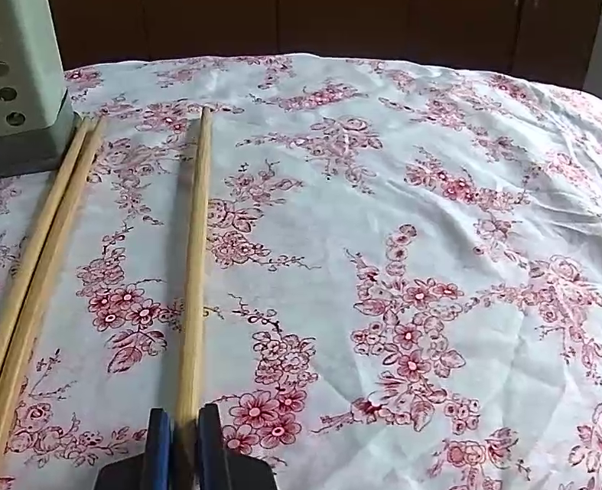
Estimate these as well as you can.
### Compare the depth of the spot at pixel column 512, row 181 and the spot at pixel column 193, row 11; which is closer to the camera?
The spot at pixel column 512, row 181

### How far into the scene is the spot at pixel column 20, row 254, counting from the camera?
About 16.7 cm

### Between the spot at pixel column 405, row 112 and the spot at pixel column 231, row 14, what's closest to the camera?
The spot at pixel column 405, row 112

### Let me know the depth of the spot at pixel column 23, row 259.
About 15.8 cm

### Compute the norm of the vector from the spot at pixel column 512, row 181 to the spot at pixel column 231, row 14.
About 120.9 cm

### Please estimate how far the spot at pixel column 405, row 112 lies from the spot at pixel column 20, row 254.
About 22.8 cm

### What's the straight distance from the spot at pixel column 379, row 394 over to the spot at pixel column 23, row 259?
About 13.8 cm

